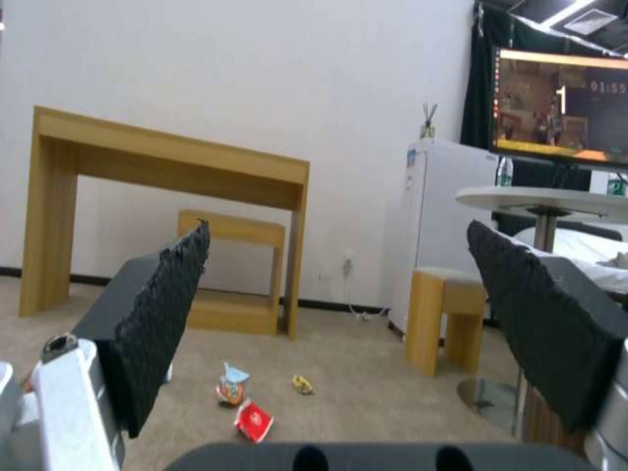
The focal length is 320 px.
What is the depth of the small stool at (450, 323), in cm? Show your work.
Actual size ≈ 39.7 cm
Edge pixels: (407, 319), (481, 327)
Apparent size = √((481 - 407)² + (327 - 319)²) = 74 px
Depth = focal length × actual size / apparent size = 320 × 39.7 / 74 = 171.7 cm
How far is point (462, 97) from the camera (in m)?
2.637
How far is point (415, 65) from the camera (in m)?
2.525
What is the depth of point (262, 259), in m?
2.300
